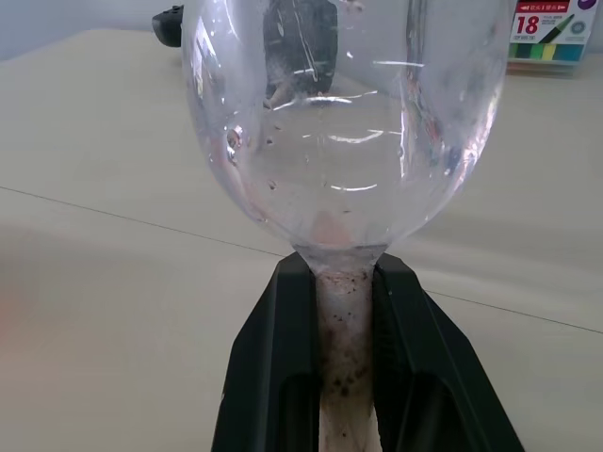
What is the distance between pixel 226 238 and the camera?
0.208m

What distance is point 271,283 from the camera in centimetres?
7.4

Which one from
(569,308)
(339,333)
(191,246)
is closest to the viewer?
(339,333)

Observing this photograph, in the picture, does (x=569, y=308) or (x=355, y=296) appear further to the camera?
(x=569, y=308)

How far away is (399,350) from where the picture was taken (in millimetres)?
61

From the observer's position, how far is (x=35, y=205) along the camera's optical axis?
0.803 ft

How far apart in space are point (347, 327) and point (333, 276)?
0.010 m

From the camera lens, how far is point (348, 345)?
0.073 metres

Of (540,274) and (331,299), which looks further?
(540,274)

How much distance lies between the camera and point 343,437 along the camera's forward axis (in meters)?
0.071

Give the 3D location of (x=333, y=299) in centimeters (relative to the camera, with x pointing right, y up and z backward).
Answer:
(0.7, -1.5, -7.5)

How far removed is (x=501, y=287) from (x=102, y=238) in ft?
0.703

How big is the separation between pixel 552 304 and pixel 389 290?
0.437 feet

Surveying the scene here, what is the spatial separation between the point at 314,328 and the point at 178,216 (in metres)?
0.181

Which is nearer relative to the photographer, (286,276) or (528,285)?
(286,276)

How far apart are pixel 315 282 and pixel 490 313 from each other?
0.120 meters

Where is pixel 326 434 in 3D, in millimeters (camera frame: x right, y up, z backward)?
(6, -40, -71)

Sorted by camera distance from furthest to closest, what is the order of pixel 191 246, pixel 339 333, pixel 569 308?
pixel 191 246 → pixel 569 308 → pixel 339 333

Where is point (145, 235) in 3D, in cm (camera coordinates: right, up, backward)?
(-8.8, -0.5, -21.5)

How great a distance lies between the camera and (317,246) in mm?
79

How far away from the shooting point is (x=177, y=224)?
8.70 inches

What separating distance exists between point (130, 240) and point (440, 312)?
0.619ft

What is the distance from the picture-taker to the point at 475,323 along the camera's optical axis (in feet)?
0.517
